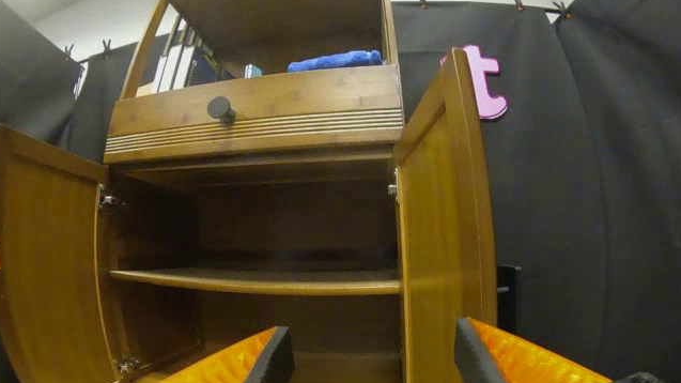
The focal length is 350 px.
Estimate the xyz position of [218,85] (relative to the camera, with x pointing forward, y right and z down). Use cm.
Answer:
(56.1, -22.1, -21.4)

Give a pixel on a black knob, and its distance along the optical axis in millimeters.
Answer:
(220, 108), 507 millimeters

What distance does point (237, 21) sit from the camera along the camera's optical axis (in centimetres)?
87.9

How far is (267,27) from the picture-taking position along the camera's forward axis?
2.992ft

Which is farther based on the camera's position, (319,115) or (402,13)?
(402,13)

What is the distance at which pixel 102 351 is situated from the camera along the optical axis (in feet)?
1.576

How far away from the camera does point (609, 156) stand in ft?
2.651

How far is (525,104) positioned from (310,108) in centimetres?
73.9

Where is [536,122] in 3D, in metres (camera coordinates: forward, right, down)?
(0.895, 0.589, -0.235)

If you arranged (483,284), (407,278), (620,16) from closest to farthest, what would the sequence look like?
1. (483,284)
2. (407,278)
3. (620,16)

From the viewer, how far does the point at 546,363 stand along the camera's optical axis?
3.24 inches

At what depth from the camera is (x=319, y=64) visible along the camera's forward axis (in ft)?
1.899

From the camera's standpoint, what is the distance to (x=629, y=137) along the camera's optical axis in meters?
0.736

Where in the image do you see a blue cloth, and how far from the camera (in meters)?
(334, 60), 0.575 meters

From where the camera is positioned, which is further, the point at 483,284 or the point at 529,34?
the point at 529,34

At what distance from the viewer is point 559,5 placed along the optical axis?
97.2 centimetres

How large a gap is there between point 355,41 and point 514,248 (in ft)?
2.737

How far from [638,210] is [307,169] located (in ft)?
3.018

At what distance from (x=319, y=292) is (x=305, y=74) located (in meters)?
0.396
